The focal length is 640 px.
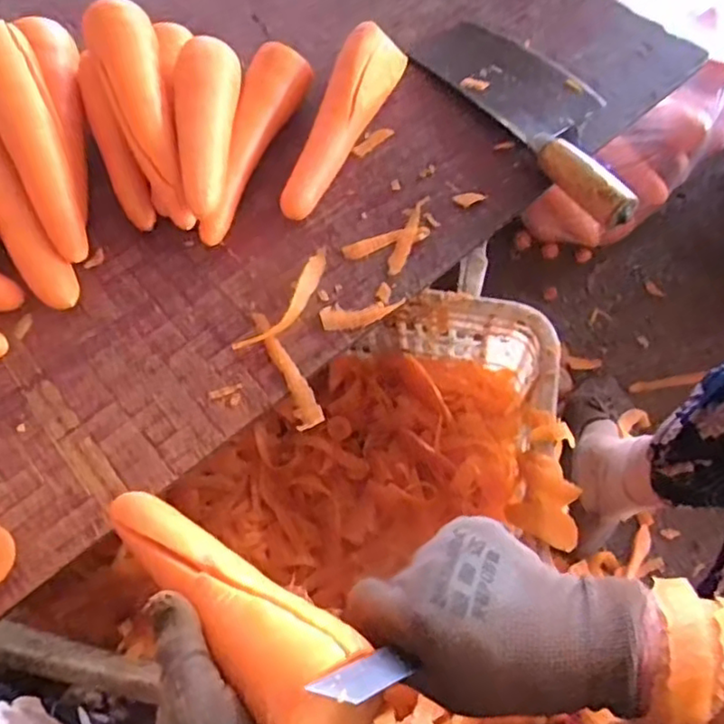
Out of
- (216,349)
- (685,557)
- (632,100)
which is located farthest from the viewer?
(685,557)

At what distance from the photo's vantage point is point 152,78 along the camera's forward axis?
0.509 meters

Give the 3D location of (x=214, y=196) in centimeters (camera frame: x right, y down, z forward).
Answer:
(-11.0, -12.4, 47.6)

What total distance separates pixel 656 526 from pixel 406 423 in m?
0.346

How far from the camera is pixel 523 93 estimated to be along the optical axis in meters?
0.557

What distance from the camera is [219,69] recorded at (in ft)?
1.684

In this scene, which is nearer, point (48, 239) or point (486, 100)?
point (48, 239)

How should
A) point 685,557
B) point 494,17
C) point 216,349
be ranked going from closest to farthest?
point 216,349
point 494,17
point 685,557

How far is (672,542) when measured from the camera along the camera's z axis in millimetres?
748

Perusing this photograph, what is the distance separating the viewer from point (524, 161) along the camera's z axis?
20.90 inches

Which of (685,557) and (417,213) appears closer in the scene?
(417,213)

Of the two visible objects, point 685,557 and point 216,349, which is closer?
point 216,349

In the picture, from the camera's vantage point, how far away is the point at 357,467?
63.2cm

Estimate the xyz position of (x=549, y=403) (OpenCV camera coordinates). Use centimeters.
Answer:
(15.1, 3.4, 51.4)

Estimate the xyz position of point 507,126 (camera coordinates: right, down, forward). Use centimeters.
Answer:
(12.3, -19.8, 53.8)

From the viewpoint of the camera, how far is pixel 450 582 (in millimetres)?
305

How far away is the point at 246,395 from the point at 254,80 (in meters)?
0.269

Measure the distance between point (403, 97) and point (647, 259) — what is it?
19.81 inches

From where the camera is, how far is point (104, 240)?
53.1 cm

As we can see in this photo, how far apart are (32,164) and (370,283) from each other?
27.8 centimetres

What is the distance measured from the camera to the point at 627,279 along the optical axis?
2.923 ft

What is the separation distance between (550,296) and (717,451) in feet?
1.321

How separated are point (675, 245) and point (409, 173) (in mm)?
542
